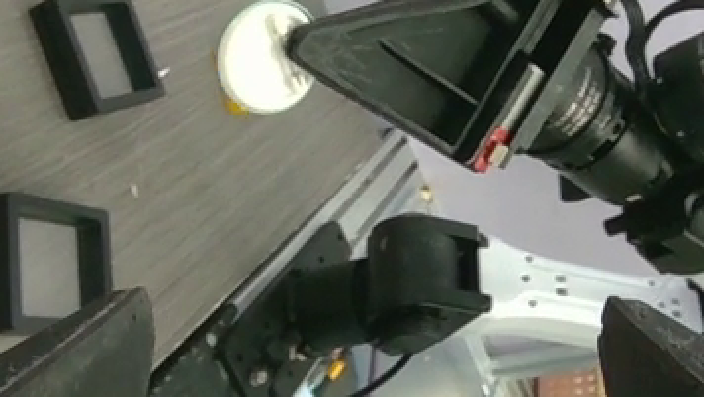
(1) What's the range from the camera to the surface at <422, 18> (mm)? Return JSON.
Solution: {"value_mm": 333}
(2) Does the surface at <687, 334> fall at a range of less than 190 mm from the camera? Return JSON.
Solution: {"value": true}
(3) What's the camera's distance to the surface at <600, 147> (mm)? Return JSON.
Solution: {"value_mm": 394}
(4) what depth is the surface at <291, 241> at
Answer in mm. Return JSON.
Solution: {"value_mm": 680}
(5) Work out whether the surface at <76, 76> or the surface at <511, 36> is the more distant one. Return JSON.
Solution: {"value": "surface at <76, 76>"}
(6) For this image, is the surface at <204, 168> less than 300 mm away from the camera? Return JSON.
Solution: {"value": false}
